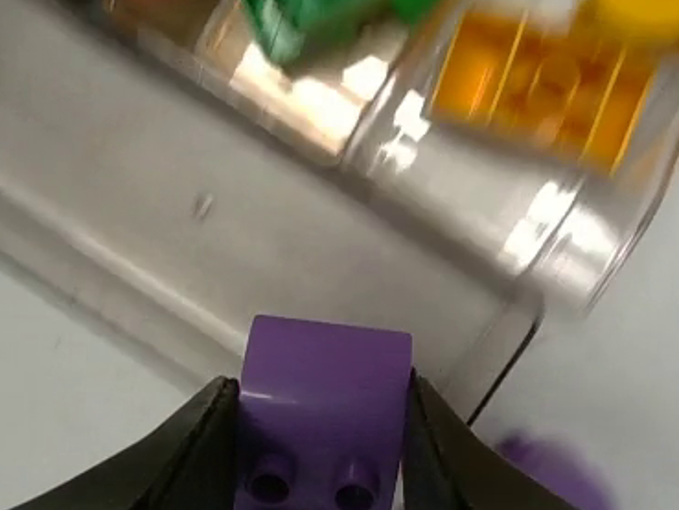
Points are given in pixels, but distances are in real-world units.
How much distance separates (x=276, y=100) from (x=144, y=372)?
114 mm

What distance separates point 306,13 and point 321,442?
14.3 cm

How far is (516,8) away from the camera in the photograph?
25.3 centimetres

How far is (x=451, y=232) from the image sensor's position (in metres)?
0.259

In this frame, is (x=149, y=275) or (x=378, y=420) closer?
(x=378, y=420)

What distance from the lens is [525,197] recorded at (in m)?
0.256

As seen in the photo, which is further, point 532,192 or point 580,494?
point 532,192

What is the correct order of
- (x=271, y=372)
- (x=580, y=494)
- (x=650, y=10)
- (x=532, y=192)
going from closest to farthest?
(x=271, y=372), (x=650, y=10), (x=580, y=494), (x=532, y=192)

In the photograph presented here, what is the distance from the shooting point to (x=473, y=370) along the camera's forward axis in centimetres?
26.1

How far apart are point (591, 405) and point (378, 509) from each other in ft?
0.480

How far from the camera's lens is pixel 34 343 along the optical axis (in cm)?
27.9

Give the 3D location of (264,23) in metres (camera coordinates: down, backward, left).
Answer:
(-0.075, -0.241, 0.024)

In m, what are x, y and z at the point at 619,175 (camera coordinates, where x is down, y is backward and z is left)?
(-0.028, -0.253, -0.098)

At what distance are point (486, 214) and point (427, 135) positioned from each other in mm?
35

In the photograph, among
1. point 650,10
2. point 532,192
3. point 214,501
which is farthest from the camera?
point 532,192

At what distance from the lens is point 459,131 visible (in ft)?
0.843

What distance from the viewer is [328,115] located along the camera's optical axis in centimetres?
26.1

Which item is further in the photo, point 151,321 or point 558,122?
point 151,321

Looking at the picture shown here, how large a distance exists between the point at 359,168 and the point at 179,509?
0.185 metres

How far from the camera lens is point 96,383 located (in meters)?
0.277

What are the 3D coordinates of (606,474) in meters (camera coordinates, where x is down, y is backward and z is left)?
(0.081, -0.258, -0.099)

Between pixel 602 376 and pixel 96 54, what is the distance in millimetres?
218

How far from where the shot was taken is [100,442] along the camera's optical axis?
27.8 cm
